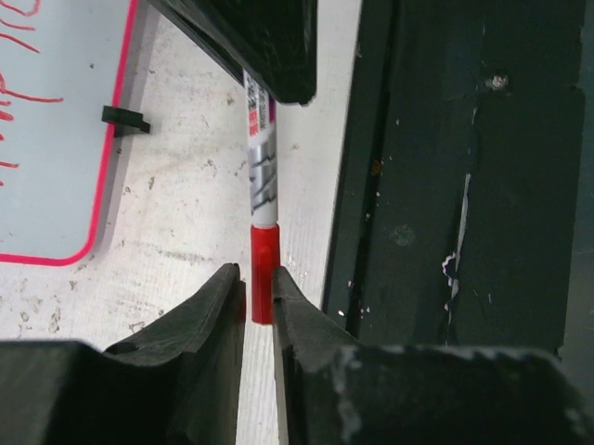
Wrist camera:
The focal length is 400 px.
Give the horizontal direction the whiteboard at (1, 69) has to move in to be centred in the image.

right

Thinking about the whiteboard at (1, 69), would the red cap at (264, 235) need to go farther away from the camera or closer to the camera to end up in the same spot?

farther

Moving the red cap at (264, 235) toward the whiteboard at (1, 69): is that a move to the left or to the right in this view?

left

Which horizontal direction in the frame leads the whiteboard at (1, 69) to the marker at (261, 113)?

right

